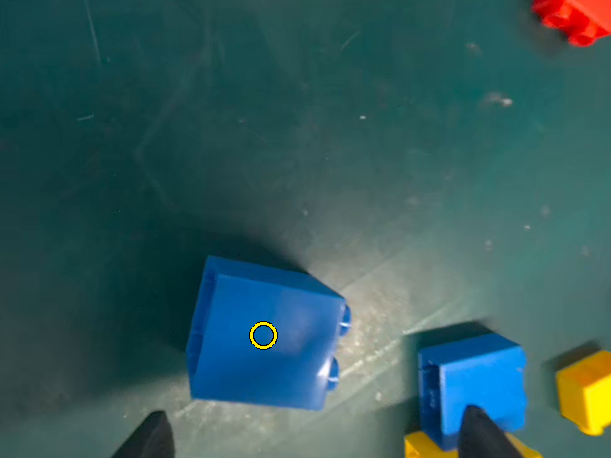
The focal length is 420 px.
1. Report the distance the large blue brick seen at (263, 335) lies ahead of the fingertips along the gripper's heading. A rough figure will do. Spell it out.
one inch
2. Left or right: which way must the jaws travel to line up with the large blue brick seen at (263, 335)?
left
